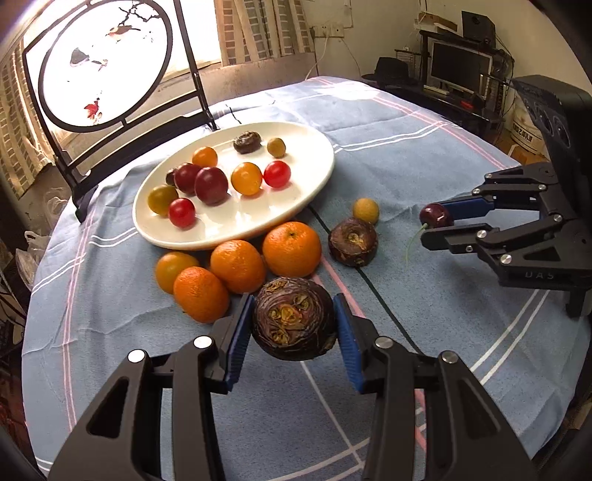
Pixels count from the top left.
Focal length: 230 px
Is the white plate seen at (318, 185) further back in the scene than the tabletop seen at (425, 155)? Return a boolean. False
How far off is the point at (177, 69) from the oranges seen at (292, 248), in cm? Looks like 113.4 cm.
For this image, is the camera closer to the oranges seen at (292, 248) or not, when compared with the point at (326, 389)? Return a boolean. False
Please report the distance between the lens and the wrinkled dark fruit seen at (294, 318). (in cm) Maybe 9.7 cm.
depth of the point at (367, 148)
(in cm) 30.0 cm from the camera.
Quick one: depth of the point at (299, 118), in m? 0.403 m or so.
